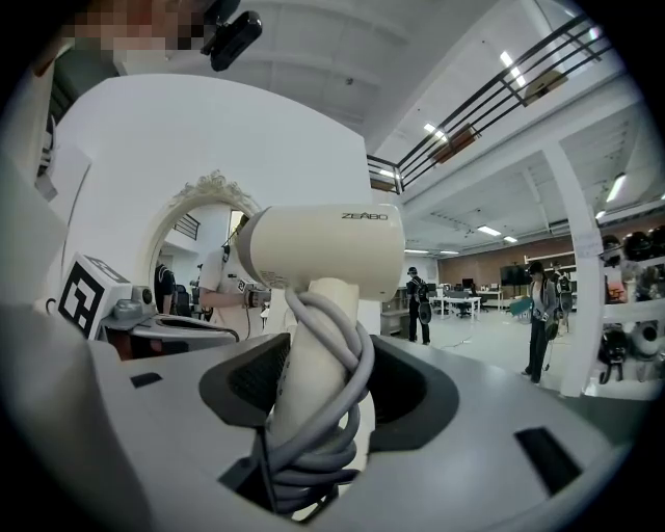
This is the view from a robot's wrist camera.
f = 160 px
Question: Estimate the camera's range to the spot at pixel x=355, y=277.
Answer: ~92 mm

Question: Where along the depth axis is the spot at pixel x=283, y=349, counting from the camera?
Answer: ~81 mm

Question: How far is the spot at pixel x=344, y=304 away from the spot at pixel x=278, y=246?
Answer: ~54 mm

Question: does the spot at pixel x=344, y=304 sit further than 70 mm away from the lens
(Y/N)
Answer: Y

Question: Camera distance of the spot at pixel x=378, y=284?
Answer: ~94 mm

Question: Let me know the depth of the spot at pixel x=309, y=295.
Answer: ~84 mm

